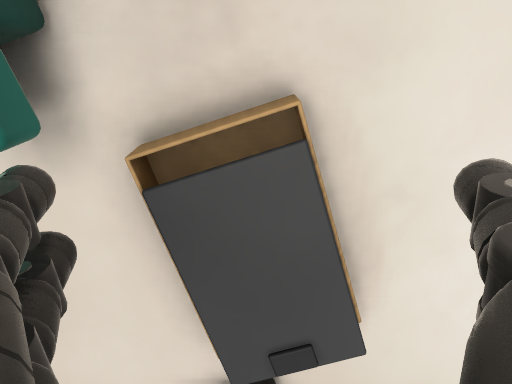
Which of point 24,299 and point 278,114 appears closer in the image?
point 24,299

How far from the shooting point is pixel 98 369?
1.159 ft

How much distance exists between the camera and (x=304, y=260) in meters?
0.264

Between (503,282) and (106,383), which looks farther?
(106,383)

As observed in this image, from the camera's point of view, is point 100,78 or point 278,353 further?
point 278,353

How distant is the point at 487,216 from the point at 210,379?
321 millimetres

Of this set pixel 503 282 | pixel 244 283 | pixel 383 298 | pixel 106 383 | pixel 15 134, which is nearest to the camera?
pixel 503 282

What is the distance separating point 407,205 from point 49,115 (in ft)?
0.908

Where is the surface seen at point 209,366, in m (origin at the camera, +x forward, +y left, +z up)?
(0.353, 0.044, -0.165)

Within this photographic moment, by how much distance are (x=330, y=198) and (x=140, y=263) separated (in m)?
0.166

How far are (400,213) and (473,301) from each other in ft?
0.374

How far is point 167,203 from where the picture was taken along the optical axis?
0.813 feet

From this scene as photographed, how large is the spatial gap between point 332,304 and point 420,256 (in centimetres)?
9.2

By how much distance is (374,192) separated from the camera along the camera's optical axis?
0.950ft

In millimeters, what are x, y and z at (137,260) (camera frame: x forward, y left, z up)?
(311, 99, -57)

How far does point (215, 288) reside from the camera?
0.893 feet

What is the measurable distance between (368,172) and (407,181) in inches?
1.25

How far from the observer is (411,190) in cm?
28.9

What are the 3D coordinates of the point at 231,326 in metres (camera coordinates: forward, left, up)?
(0.285, 0.019, -0.103)

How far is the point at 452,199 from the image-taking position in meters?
0.292

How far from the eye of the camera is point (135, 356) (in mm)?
348

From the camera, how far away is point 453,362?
352 millimetres

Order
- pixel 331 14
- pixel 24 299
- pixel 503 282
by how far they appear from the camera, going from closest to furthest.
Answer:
pixel 503 282
pixel 24 299
pixel 331 14
